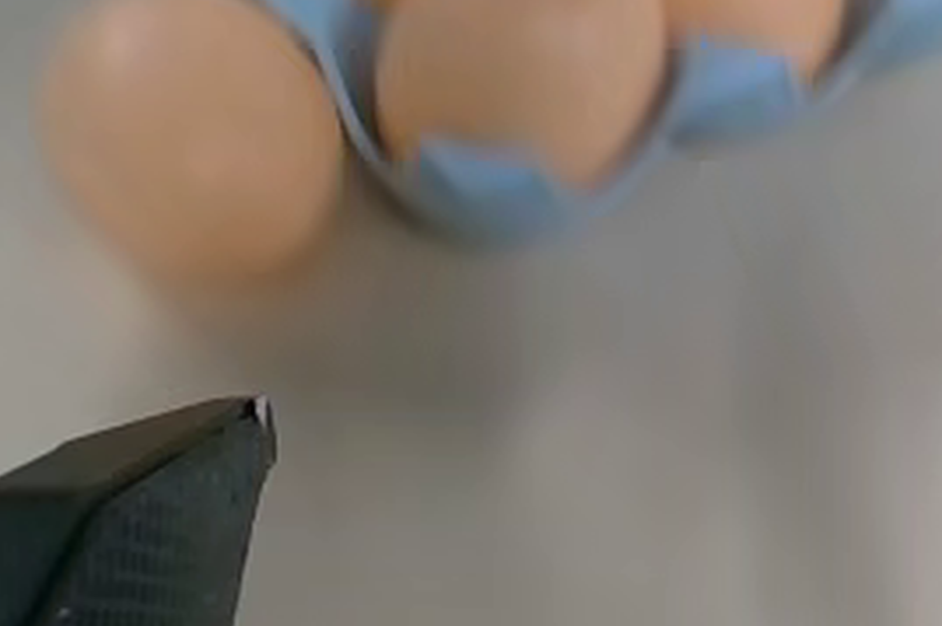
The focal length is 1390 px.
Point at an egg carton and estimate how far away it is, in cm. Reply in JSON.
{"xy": [737, 92], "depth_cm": 20.3}
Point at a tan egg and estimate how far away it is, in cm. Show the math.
Position in the image: (190, 134)
Opposite edges: (77, 13), (309, 246)
Apparent size = √((309 - 77)² + (246 - 13)²) = 329 px
Actual size ≈ 4.3 cm
Depth = focal length · actual size / apparent size = 1390 · 4.3 / 329 = 18.2 cm
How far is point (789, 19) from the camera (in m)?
0.21
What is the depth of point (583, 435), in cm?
18.9
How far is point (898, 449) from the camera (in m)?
0.19
